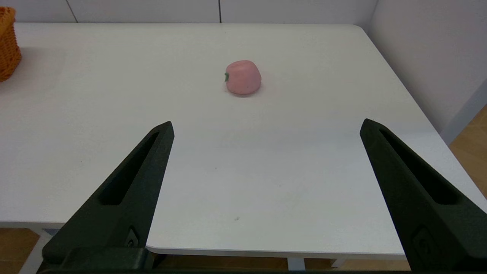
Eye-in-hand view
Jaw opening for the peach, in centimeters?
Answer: 6.0 centimetres.
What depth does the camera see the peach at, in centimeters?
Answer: 40.0 centimetres.
